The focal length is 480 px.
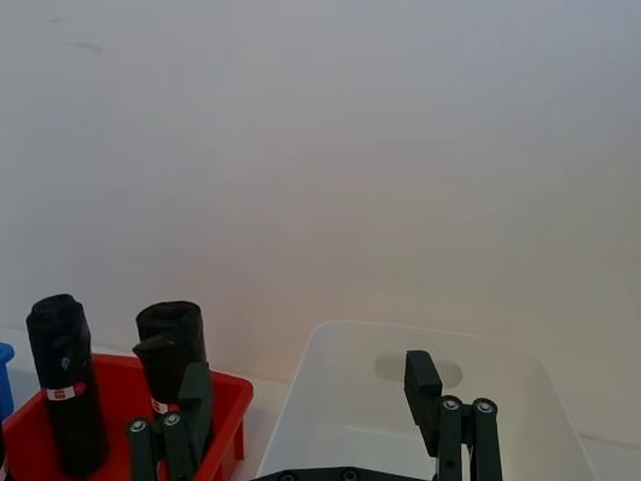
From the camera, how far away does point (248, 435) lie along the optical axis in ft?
1.520

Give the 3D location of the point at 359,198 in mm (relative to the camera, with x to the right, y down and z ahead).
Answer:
(35, -39, 441)

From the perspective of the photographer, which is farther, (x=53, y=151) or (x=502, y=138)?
(x=53, y=151)

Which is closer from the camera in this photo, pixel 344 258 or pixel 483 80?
pixel 483 80

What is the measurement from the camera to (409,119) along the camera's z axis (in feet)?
1.330

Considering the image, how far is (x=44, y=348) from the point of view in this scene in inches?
13.75

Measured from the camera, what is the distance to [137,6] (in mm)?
421

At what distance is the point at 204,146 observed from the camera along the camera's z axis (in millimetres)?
455

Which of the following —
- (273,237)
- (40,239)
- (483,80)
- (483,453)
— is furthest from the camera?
(40,239)

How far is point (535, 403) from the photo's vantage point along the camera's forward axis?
1.302ft

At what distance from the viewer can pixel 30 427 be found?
37.9 cm

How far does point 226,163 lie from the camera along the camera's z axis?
45.6cm

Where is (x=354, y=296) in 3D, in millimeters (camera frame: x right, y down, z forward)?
(33, 56, 478)

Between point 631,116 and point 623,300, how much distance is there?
0.157 metres

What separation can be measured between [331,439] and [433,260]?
0.193 m

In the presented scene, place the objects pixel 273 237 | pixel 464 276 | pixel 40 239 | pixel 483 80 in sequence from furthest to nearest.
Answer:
pixel 40 239 → pixel 273 237 → pixel 464 276 → pixel 483 80

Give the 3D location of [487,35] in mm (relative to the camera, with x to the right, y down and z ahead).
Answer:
(130, -160, 370)

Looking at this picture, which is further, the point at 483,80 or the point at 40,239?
the point at 40,239

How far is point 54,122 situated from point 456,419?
49.9cm

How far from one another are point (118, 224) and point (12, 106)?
0.168m

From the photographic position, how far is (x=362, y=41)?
1.284ft

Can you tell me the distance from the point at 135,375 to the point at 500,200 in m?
0.366
